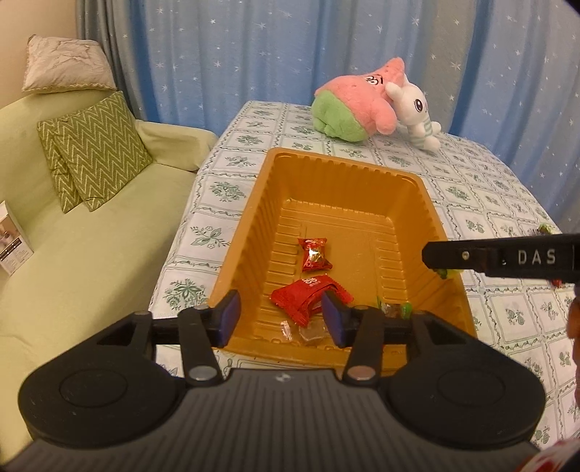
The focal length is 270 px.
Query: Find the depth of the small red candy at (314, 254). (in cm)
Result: Roughly 28.7 centimetres from the viewpoint.
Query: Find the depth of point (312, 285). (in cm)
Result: Roughly 24.5 centimetres from the viewpoint.
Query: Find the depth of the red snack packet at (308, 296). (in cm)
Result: Roughly 23.5 centimetres from the viewpoint.
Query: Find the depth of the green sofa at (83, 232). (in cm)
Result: Roughly 73.2 centimetres from the viewpoint.
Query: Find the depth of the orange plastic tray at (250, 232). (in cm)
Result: Roughly 23.9 centimetres from the viewpoint.
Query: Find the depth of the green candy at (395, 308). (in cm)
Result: Roughly 24.0 centimetres from the viewpoint.
